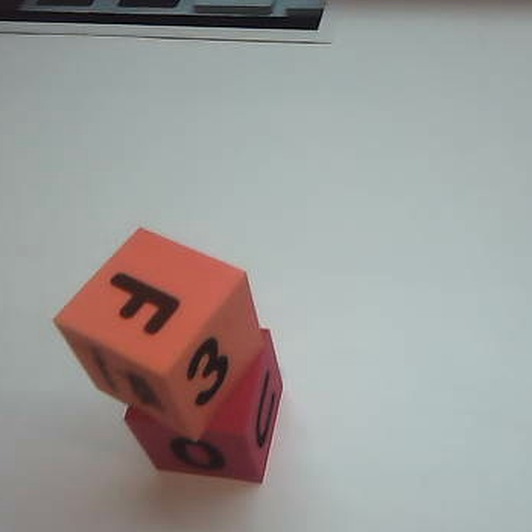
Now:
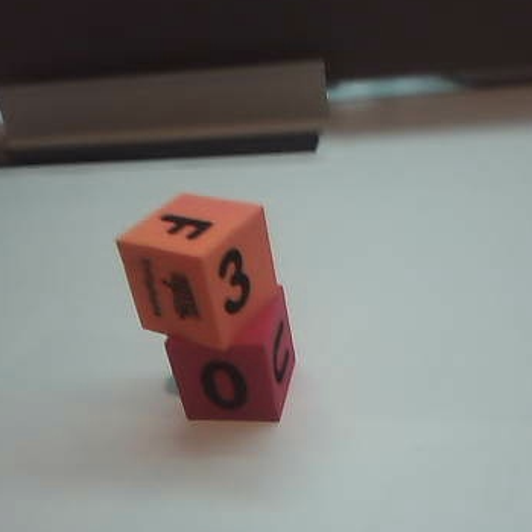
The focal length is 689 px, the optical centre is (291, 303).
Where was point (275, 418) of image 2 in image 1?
[258, 479]
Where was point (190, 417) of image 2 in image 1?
[160, 468]
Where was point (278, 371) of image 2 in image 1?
[262, 433]
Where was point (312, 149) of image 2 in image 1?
[315, 28]
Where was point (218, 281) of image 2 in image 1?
[186, 384]
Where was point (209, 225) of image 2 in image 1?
[175, 306]
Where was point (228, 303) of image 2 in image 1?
[200, 396]
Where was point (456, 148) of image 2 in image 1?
[493, 38]
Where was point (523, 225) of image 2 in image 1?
out of view
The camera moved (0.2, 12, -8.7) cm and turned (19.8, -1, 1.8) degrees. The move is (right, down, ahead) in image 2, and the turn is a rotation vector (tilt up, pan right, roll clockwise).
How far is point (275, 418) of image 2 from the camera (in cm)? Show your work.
Same point in image 1: (258, 479)
Lens distortion: small
Without the rotation = (258, 479) rotated by (-19.8, 1, -1.8) degrees = (276, 771)
Parallax in y = 771 - 418 = 353 px
Pixels from centre = 771 - 303 = 468 px
Depth = (focal length * move down - pixels from centre * move ahead) / parallax = (689 * 12 - 468 * (-8.7)) / 353 = (8268 - (-4071.6)) / 353 = 12339.6 / 353 = 35.0 cm
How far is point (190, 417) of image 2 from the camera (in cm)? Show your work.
Same point in image 1: (160, 468)
Lens distortion: small
Without the rotation = (160, 468) rotated by (-19.8, 1, -1.8) degrees = (162, 759)
Parallax in y = 759 - 417 = 342 px
Pixels from centre = 759 - 303 = 456 px
Depth = (focal length * move down - pixels from centre * move ahead) / parallax = (689 * 12 - 456 * (-8.7)) / 342 = (8268 - (-3967.2)) / 342 = 12235.2 / 342 = 35.8 cm
